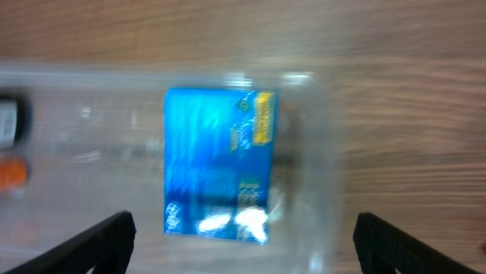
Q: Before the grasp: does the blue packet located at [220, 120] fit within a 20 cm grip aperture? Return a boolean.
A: true
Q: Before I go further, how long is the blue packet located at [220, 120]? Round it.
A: 11 cm
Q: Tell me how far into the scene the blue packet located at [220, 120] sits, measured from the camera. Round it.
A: 17 cm
